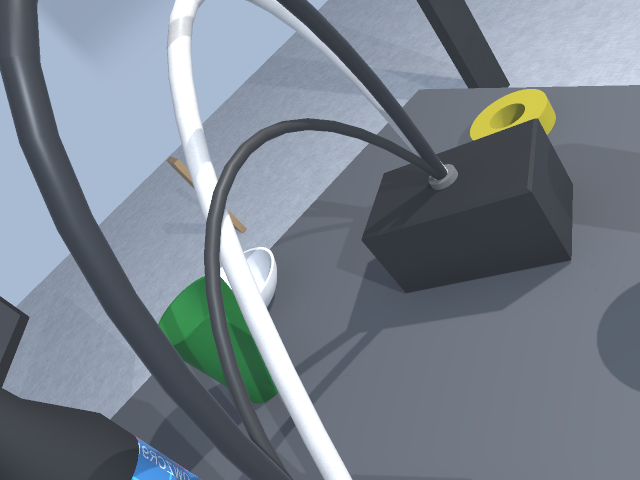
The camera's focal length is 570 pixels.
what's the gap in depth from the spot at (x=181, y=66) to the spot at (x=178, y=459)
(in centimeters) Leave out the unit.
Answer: 22.2
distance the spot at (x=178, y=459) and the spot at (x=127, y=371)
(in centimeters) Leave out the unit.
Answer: 218.8
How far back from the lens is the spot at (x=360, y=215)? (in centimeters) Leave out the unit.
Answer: 56.2
